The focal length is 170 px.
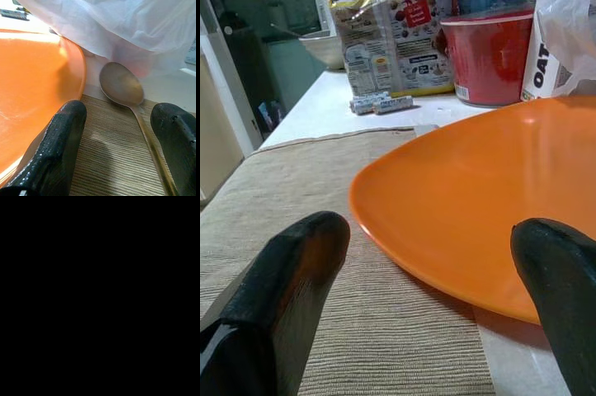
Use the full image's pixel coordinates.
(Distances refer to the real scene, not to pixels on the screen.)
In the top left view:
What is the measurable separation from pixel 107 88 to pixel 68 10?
72mm

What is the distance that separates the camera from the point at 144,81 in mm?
171

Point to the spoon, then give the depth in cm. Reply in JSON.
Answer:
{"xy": [126, 90], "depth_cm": 15.0}

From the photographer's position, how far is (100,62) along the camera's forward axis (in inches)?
6.84

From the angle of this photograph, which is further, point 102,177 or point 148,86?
point 148,86

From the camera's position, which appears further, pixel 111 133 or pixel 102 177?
pixel 111 133

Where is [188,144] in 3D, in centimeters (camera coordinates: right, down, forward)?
(3.5, 1.8, 6.2)

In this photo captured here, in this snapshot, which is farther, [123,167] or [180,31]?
[180,31]

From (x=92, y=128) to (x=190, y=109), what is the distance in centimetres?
9.6

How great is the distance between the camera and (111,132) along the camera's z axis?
0.376 feet

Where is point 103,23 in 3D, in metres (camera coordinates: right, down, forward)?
(0.004, -0.061, 0.135)

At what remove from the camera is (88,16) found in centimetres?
13.4

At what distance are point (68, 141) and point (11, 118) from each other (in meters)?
0.070

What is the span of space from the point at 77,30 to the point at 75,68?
36 mm

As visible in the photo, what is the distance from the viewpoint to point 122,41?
0.466ft

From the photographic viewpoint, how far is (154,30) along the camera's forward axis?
132mm

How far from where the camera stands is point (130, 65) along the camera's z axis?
0.537ft

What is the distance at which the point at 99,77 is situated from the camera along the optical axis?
0.155 meters
